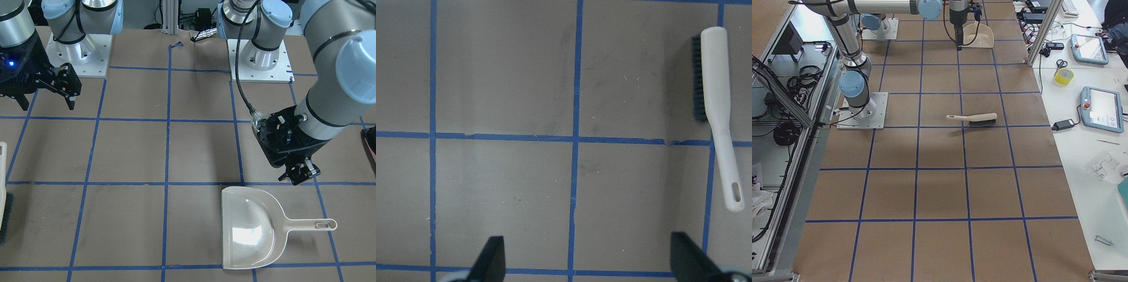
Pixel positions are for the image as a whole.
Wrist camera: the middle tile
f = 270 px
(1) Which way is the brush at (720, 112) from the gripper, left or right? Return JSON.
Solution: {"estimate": "right"}
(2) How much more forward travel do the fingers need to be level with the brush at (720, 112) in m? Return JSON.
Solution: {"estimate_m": 0.26}
